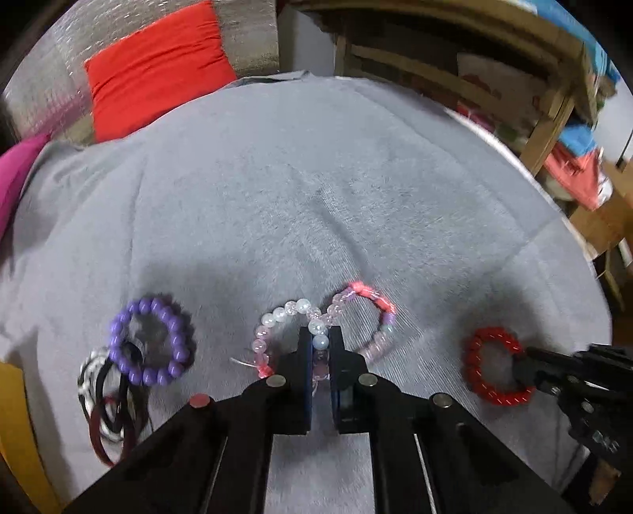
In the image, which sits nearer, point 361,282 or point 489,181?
point 361,282

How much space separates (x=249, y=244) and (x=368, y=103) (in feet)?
0.93

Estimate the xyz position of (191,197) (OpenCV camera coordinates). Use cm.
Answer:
(-11.6, -6.9, 19.8)

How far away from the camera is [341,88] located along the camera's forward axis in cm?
32.2

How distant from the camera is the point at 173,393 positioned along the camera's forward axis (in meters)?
0.12

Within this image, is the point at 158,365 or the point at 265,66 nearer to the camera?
the point at 158,365

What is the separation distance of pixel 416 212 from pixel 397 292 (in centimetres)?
7.8

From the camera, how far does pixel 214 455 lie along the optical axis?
53 millimetres

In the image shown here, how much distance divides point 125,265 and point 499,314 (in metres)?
0.31

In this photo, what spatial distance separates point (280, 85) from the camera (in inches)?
14.24

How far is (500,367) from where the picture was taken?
123 mm

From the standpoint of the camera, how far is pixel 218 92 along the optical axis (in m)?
0.37

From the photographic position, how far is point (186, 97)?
15.90 inches

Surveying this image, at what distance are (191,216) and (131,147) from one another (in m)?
0.28

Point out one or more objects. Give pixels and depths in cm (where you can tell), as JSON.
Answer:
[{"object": "grey cloth", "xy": [317, 178], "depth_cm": 20.4}, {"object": "red cushion", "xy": [154, 67]}, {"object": "purple bead bracelet", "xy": [170, 316]}, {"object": "orange box", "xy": [12, 415]}]

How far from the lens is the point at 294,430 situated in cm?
6.4

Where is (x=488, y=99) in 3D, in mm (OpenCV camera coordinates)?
(413, -414, 358)

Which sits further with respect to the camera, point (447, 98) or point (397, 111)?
point (447, 98)
